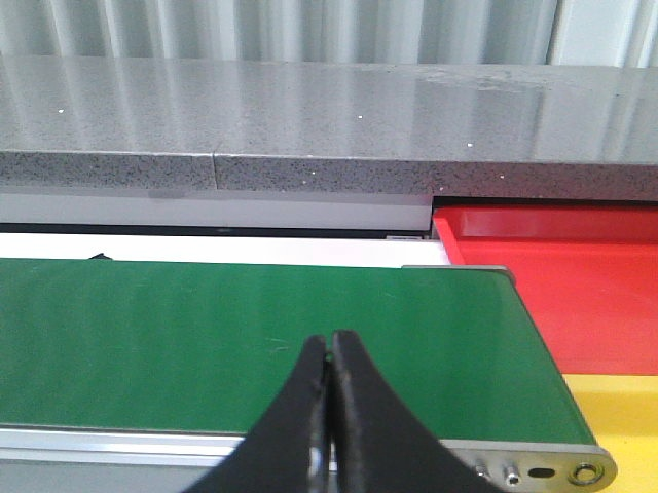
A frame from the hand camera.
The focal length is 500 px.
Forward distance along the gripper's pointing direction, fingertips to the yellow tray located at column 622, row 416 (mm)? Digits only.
158
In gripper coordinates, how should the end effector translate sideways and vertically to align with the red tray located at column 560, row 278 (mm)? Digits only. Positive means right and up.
[215, -136]
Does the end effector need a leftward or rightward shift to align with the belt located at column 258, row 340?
left
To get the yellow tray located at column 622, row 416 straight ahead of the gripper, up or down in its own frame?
down
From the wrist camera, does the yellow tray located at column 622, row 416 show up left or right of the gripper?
right
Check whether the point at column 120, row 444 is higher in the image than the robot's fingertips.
no
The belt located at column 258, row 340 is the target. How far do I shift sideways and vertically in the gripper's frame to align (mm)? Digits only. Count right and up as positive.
[-43, -88]
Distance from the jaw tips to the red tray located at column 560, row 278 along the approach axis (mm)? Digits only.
338
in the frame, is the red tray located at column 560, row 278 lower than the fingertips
no
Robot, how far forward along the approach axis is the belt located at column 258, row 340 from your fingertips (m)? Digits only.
0.152
